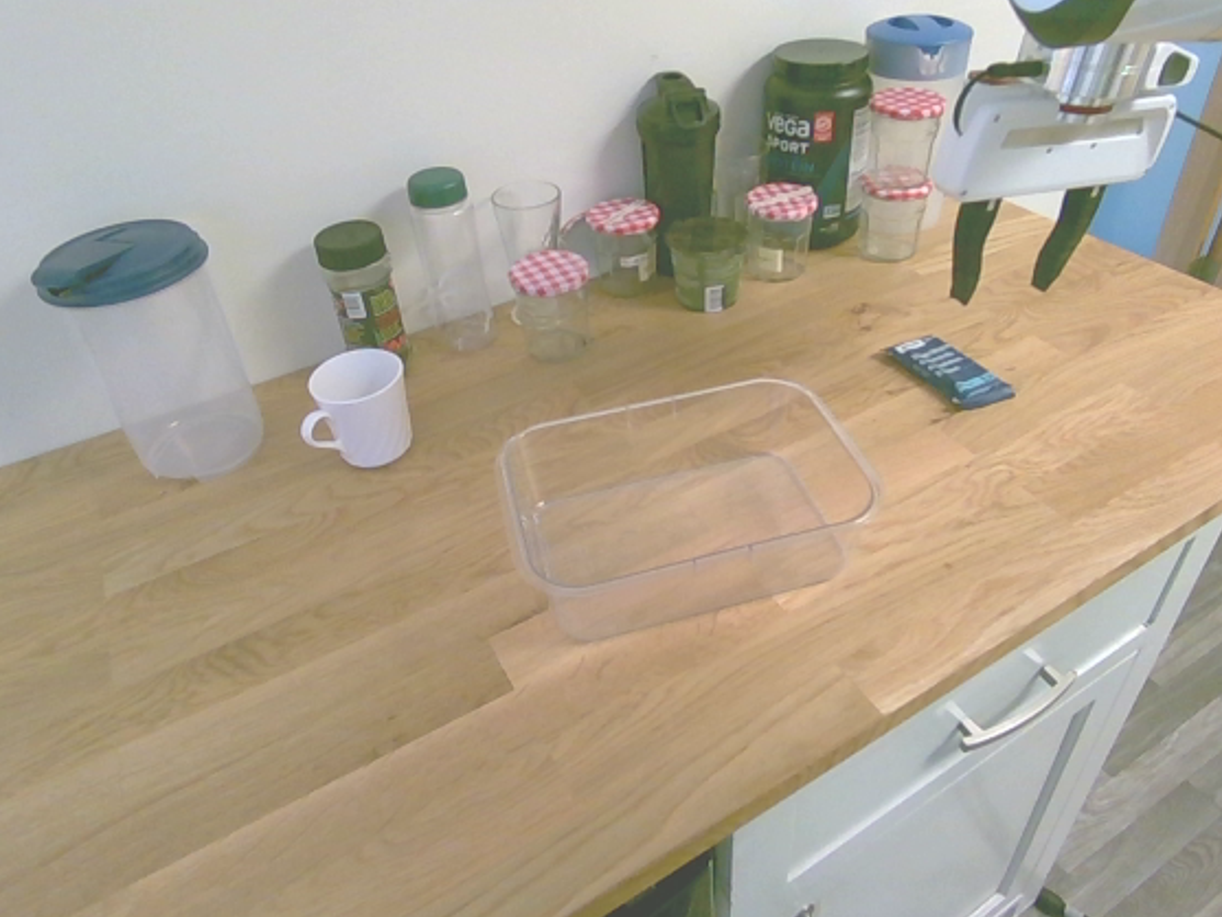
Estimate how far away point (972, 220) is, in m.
0.671
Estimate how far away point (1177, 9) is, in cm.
47.7
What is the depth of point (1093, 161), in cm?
66.2
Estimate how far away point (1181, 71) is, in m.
0.623
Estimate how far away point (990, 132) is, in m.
0.609
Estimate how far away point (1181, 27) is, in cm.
49.2
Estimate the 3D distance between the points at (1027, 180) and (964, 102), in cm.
9.0
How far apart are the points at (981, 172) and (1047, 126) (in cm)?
6.0
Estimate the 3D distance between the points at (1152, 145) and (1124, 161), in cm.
2.6
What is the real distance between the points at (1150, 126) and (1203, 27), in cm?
18.4
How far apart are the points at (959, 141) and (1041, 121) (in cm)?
6.4
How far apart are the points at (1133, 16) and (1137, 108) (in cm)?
20.0
